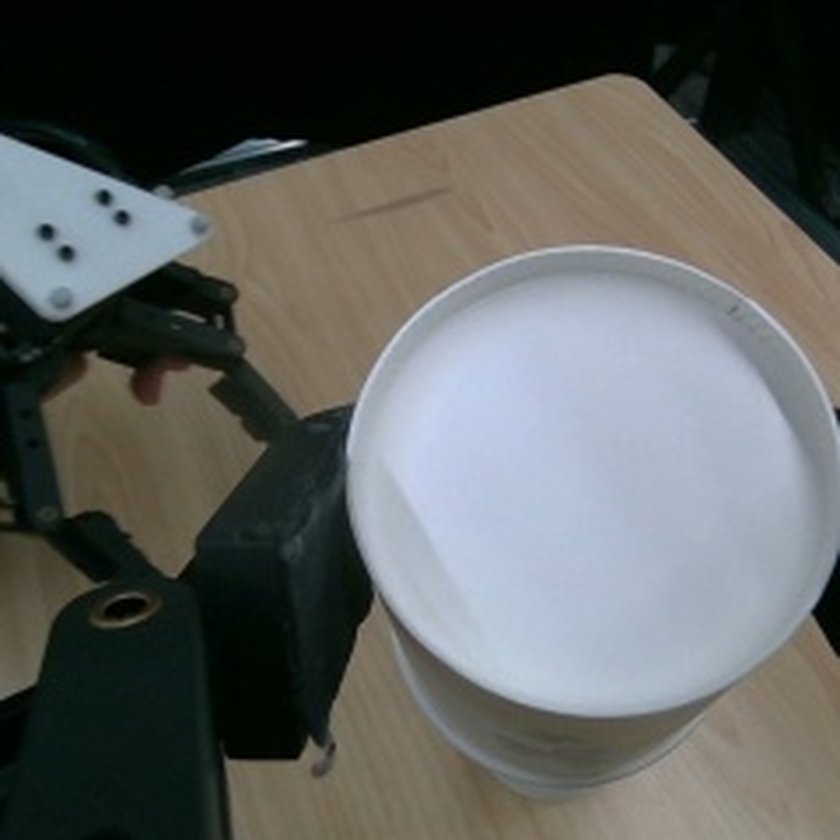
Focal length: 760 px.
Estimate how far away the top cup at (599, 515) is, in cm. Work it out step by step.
Physical size ≈ 5.2 cm
Edges: (415, 317), (746, 674)
Size in the image = √((746 - 415)² + (674 - 317)²) = 487 px
Depth = focal length × physical size / size in the image = 760 × 5.2 / 487 = 8.1 cm
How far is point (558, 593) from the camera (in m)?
0.08
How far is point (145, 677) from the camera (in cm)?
5.9
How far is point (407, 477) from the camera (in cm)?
8.4
